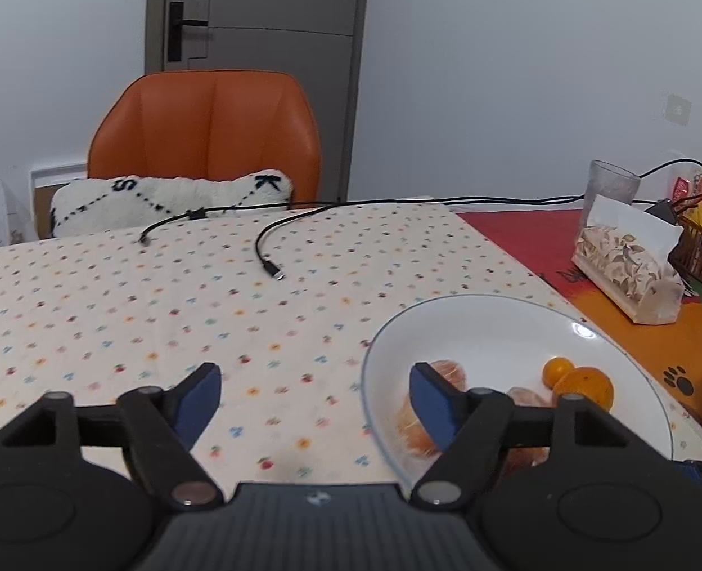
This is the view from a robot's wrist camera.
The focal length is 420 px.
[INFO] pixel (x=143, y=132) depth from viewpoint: 72.5 cm
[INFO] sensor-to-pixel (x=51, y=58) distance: 105.7 cm
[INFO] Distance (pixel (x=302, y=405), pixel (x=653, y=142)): 83.1 cm
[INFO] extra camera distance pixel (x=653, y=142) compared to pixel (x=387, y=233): 16.9 cm
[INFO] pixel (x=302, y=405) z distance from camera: 24.8 cm
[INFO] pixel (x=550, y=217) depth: 62.6 cm
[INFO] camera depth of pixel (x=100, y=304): 30.2 cm
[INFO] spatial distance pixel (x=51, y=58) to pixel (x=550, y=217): 162.6 cm
